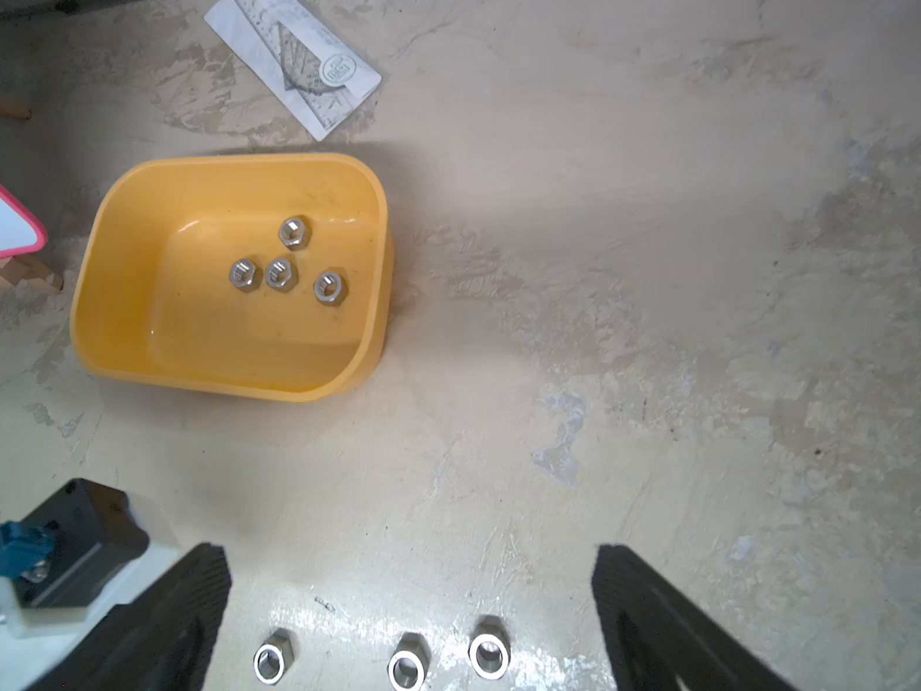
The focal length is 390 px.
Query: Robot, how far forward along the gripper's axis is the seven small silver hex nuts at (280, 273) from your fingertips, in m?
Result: 0.271 m.
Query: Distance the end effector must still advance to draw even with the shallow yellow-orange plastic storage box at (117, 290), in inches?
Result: 10.0 in.
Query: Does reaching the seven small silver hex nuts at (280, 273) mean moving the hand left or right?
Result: Left.
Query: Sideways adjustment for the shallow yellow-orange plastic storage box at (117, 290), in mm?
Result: 252 mm to the left.
